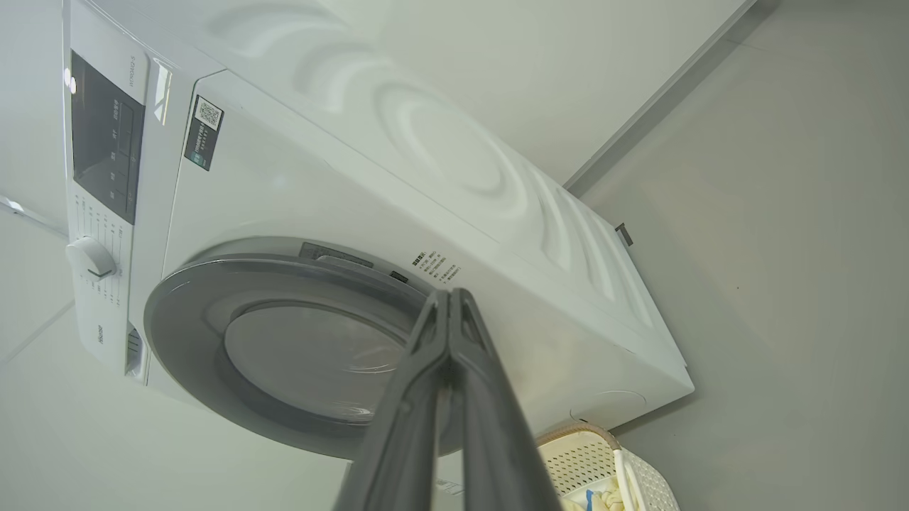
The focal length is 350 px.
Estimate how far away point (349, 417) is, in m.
0.609
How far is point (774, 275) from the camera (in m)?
0.510
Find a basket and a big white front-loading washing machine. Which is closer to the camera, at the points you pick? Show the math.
Basket: at (585, 456), depth ≈ 53.5 cm
Big white front-loading washing machine: at (295, 194), depth ≈ 32.8 cm
Depths: 32.8 < 53.5
Closer to the camera: big white front-loading washing machine
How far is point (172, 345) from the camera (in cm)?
45.4
